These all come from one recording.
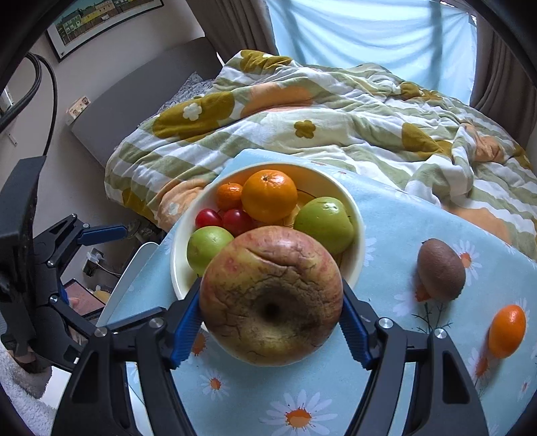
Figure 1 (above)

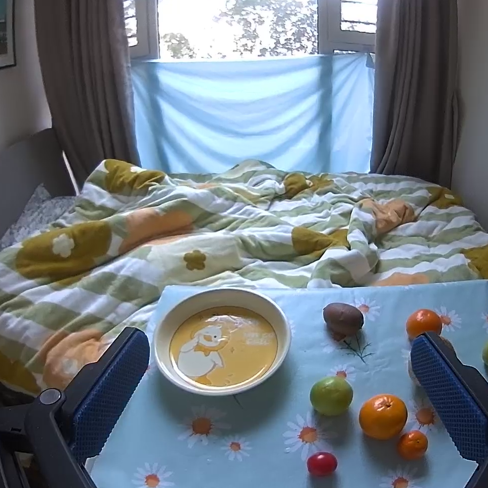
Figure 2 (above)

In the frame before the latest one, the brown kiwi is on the right.
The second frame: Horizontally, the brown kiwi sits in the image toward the right.
